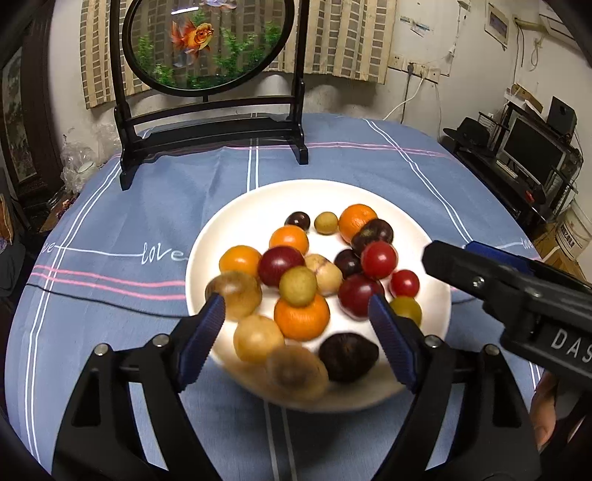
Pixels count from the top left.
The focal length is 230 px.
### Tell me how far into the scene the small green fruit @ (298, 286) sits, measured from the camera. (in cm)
15.2 cm

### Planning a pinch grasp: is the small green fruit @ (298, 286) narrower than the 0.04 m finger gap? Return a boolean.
true

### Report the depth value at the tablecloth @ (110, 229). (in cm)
24.6 cm

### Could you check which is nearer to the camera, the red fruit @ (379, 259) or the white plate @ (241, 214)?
the red fruit

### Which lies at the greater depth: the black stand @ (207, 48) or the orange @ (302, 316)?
the black stand

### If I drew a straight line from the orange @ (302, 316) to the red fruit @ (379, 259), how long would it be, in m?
0.071 m

